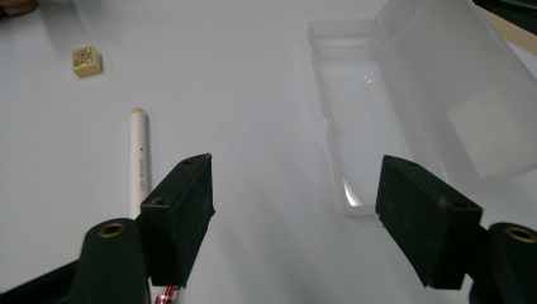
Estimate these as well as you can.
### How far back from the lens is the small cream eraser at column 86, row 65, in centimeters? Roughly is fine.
28 centimeters

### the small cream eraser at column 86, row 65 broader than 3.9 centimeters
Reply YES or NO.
NO

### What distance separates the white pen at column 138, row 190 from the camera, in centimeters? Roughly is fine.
21 centimeters

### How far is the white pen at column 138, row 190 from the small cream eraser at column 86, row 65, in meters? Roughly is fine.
0.16 meters

